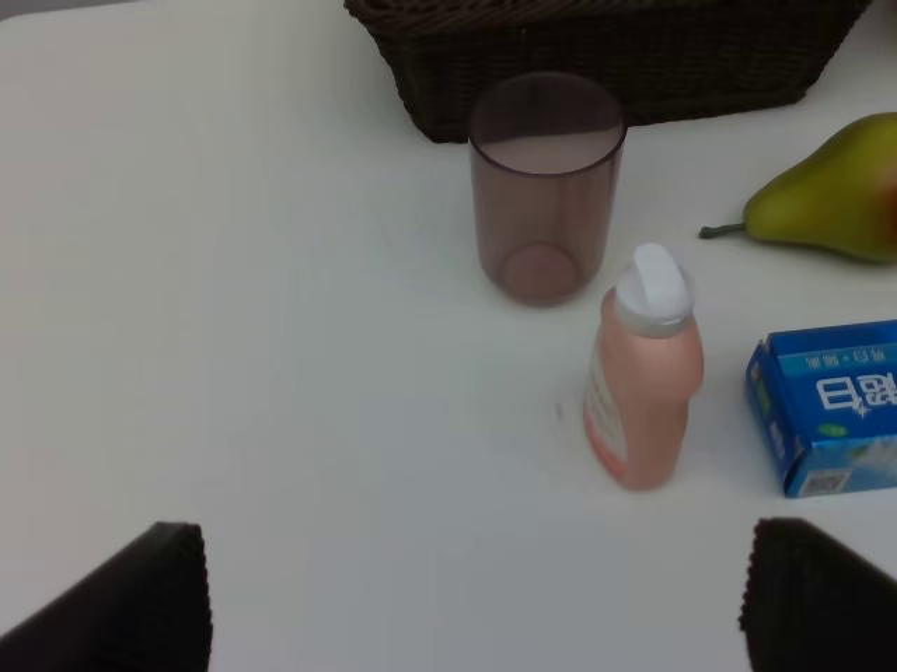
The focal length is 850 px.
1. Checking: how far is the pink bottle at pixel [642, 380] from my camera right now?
26 centimeters, roughly.
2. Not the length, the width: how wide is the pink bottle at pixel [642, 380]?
4 centimeters wide.
